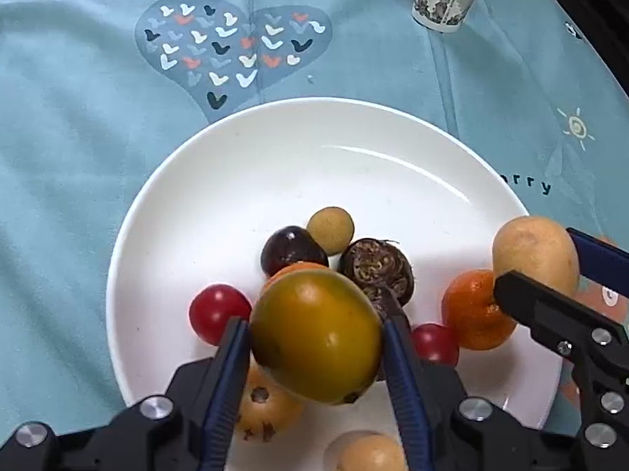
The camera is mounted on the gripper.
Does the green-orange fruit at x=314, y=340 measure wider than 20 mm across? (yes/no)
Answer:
Yes
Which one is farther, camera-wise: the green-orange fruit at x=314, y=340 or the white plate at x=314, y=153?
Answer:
The white plate
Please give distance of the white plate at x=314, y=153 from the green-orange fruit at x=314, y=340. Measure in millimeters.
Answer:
~177 mm
